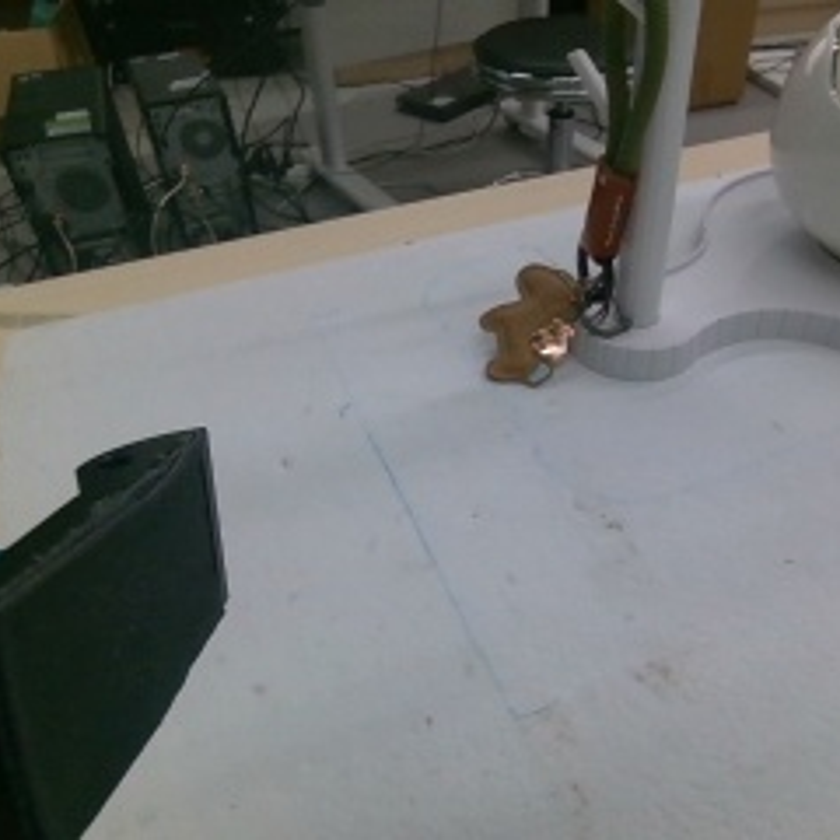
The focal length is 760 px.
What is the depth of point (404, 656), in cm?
22.1
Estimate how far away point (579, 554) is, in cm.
24.9
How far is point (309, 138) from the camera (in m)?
2.072
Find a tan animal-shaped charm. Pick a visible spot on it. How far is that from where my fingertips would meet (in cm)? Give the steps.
Where the fingertips would meet: at (572, 470), depth ≈ 11.4 cm
Tan animal-shaped charm: at (530, 323), depth ≈ 32.0 cm
Ahead = object depth - fingertip depth = 32.0 - 11.4 = 20.6 cm
Right of the fingertips ≈ 0.0 cm
Down from the fingertips ≈ -4.8 cm
Distance = √(ahead² + right² + down²) = √(20.6² + 0.0² + (-4.8)²) = 21.2 cm
